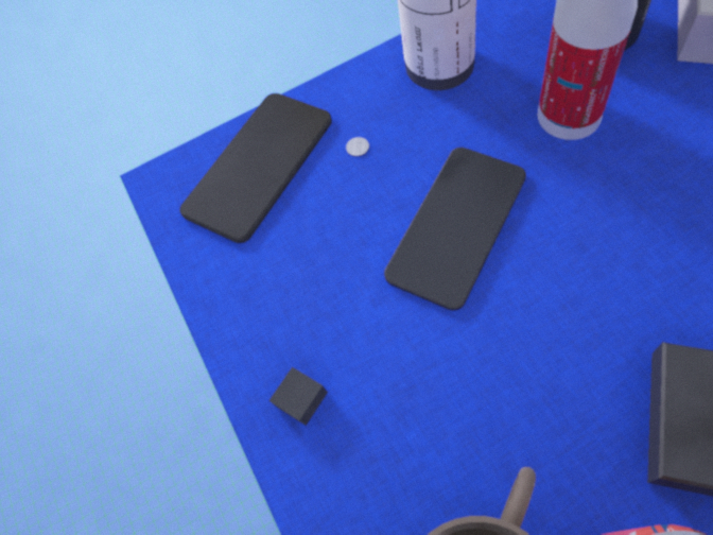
[INFO] the block near (298,396) distance to camera: 42.1 cm
[INFO] the coin near (358,147) camera distance: 53.6 cm
[INFO] camera proximity the surface at (288,469) vs the surface at (515,206): the surface at (288,469)
[INFO] distance from camera to the phone near (256,168): 53.5 cm
